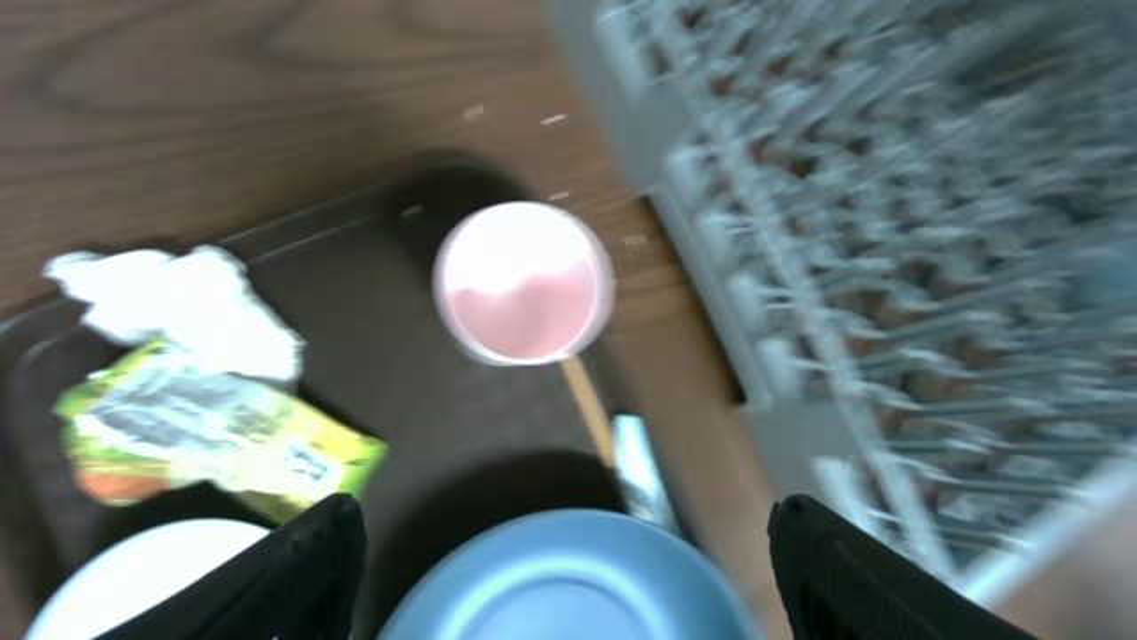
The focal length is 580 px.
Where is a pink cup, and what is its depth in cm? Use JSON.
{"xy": [523, 267], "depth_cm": 28.5}
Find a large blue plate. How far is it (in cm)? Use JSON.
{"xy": [574, 575], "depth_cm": 31.6}
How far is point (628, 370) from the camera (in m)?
0.35
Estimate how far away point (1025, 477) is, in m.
0.39
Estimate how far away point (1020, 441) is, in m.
0.40
